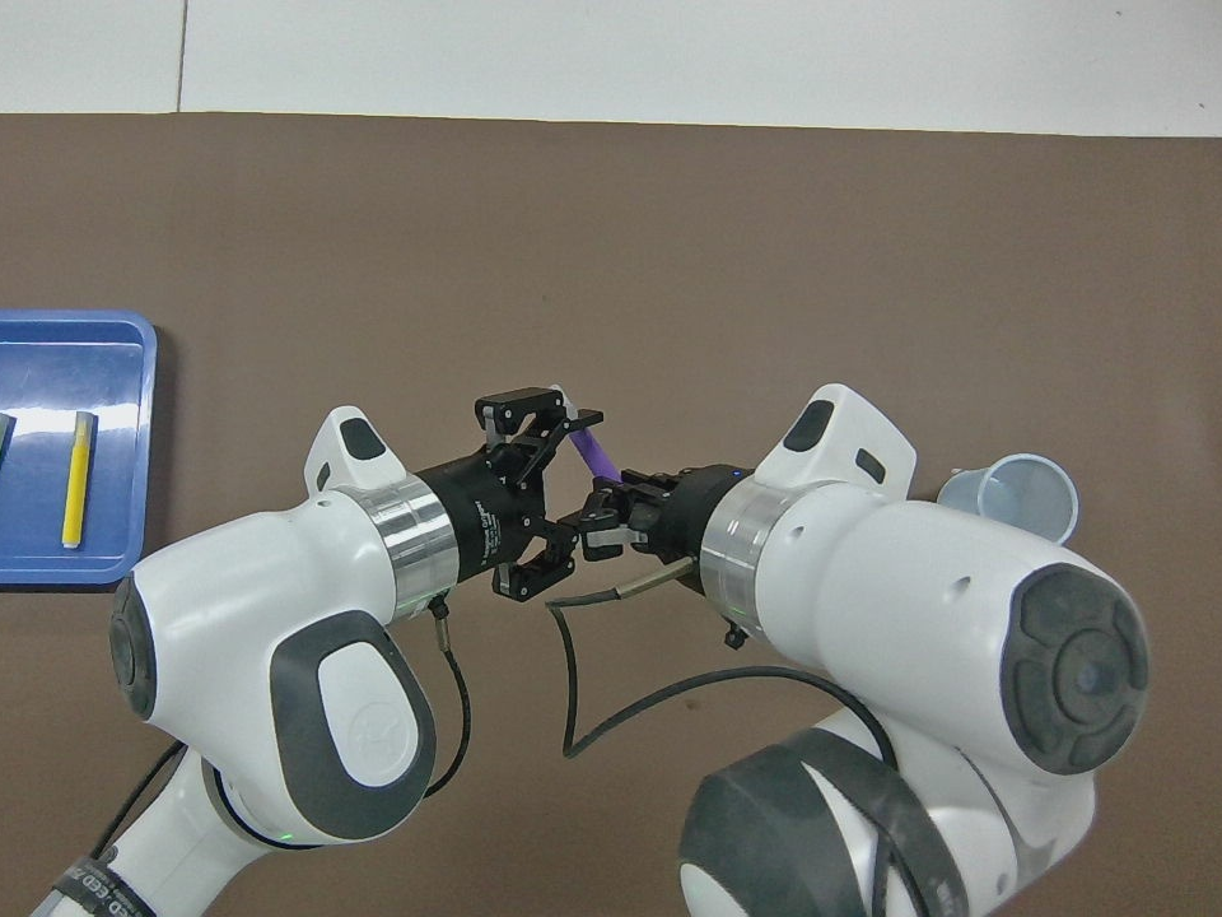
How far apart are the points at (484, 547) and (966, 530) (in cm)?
29.1
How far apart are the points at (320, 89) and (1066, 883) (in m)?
1.09
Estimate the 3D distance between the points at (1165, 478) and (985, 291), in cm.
25.9
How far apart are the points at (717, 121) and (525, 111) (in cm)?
20.6
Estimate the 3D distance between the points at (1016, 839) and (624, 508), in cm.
28.8
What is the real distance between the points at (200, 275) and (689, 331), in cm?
50.8
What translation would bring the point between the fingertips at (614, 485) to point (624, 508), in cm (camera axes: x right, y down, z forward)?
0.2, 1.3, -5.2
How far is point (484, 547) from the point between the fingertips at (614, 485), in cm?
12.4
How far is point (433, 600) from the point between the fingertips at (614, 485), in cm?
16.9
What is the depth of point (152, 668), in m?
0.41
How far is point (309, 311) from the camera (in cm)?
90.0
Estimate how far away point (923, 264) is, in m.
0.92
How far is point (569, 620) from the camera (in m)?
0.86
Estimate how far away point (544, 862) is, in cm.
82.4
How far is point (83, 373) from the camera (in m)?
0.89
